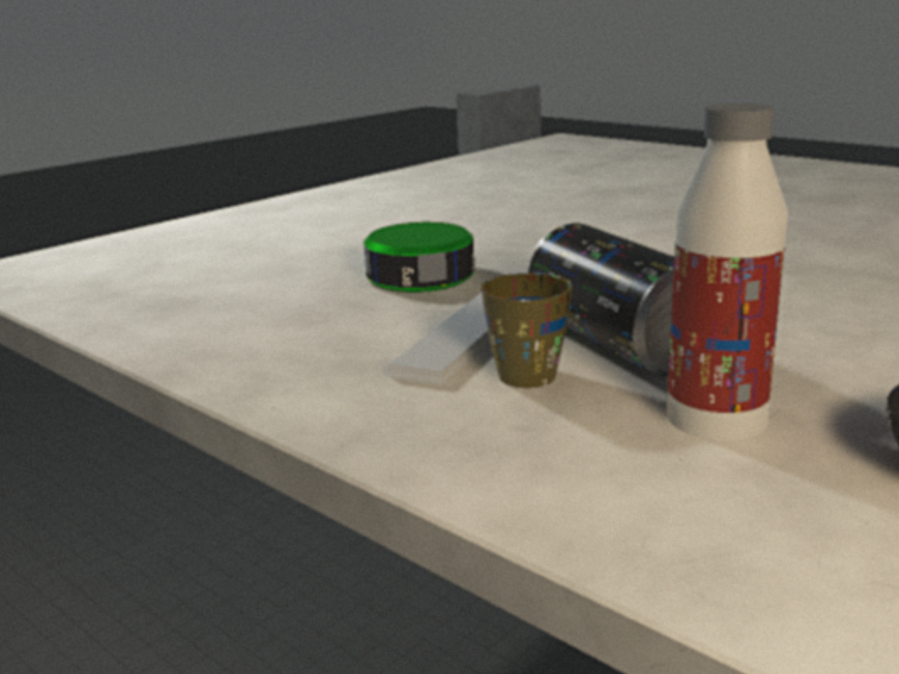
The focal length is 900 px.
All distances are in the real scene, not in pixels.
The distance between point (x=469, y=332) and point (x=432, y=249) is 11.5 centimeters.
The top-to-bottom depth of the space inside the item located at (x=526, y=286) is 4.9 centimeters.
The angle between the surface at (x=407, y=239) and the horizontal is 1 degree.
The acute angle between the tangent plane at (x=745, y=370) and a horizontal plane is 90 degrees.
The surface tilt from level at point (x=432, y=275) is 90 degrees.
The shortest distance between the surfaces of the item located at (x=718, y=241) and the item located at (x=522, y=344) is 6.1 centimeters.
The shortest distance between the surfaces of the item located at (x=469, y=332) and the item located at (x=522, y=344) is 2.2 centimeters.
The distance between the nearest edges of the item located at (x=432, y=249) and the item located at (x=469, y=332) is 3.9 centimeters.
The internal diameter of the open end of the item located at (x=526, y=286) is 4.7 centimeters.
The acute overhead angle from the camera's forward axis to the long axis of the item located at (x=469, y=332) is 26 degrees.
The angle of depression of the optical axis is 21 degrees.
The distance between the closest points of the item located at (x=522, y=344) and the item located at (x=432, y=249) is 14.4 centimeters.
